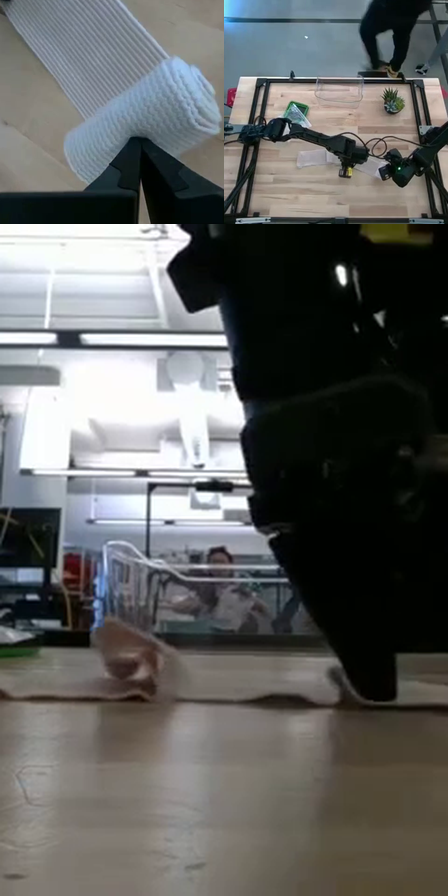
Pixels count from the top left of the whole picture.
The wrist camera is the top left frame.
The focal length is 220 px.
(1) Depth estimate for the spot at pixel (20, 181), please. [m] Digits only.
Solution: 0.209
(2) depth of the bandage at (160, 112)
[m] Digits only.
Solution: 0.103
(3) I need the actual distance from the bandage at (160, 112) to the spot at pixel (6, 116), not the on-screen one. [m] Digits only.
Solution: 0.159
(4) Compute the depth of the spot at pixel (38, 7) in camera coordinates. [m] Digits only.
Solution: 0.164
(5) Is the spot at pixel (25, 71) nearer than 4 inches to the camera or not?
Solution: no
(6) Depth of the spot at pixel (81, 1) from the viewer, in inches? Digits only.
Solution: 5.7
